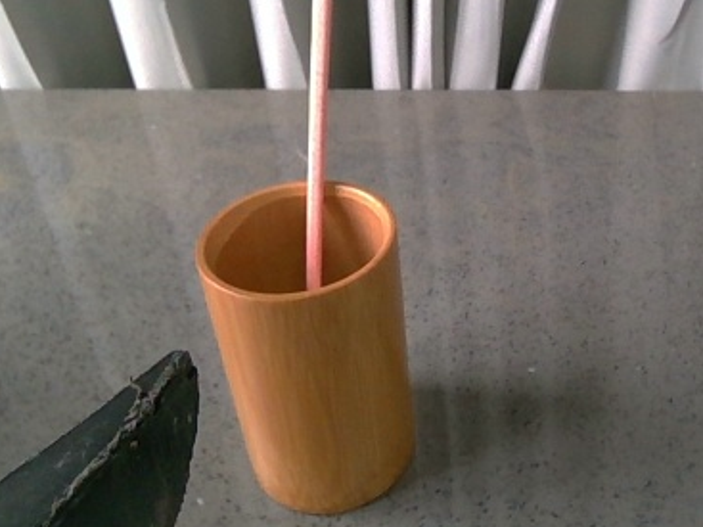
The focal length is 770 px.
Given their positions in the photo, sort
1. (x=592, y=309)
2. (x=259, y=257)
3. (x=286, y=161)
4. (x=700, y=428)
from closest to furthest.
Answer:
1. (x=259, y=257)
2. (x=700, y=428)
3. (x=592, y=309)
4. (x=286, y=161)

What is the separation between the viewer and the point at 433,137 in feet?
2.063

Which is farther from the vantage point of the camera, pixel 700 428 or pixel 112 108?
pixel 112 108

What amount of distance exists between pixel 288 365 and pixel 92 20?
1.874ft

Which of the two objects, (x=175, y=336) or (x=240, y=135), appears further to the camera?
(x=240, y=135)

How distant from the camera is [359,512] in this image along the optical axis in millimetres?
360

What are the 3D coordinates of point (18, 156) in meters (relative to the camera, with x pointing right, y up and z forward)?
(-0.274, 0.091, 0.665)

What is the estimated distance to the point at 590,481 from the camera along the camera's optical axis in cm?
35.7

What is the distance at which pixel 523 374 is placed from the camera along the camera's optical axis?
0.415 m

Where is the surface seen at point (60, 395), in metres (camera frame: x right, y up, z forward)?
(-0.156, -0.070, 0.441)

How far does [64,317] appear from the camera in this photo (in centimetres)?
49.4

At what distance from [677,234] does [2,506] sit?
0.492m

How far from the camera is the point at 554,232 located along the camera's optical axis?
0.511 m

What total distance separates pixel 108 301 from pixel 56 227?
107 mm

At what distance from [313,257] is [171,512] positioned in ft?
0.804

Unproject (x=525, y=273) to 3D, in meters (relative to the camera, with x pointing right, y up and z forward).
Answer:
(0.112, -0.006, 0.482)

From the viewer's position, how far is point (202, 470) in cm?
38.9

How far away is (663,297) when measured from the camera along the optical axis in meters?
0.450

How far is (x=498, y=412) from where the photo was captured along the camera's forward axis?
396 millimetres

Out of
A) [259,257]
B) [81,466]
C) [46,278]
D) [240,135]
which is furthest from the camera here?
[240,135]

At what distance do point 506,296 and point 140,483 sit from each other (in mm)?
397

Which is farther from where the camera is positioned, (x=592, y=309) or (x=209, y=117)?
(x=209, y=117)

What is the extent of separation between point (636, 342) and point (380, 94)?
366mm
